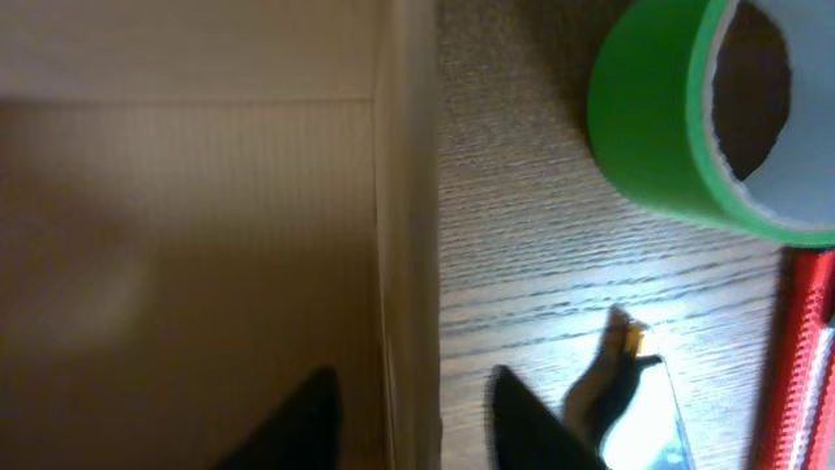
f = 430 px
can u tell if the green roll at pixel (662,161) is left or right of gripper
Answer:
right
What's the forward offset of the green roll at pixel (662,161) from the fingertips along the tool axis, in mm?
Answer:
48
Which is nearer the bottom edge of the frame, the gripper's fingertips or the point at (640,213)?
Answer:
the gripper's fingertips
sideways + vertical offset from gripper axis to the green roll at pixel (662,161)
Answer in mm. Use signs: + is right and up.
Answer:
70, 38
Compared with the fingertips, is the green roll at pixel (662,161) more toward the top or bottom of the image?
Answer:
top
